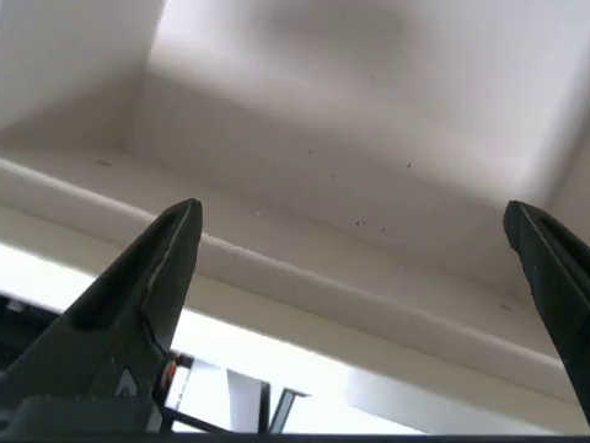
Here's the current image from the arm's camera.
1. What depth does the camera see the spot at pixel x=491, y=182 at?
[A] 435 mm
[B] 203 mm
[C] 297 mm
[C] 297 mm
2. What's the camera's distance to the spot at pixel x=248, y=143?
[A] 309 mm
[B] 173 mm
[A] 309 mm
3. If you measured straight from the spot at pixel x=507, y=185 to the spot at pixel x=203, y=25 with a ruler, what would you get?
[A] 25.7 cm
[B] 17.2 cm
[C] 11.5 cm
[A] 25.7 cm
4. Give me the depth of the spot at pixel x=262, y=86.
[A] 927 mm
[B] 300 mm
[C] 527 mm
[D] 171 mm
[B] 300 mm
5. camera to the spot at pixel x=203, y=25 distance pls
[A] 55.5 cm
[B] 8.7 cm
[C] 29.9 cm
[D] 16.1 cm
[C] 29.9 cm
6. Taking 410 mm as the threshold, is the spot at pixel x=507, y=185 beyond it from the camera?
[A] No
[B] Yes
[A] No
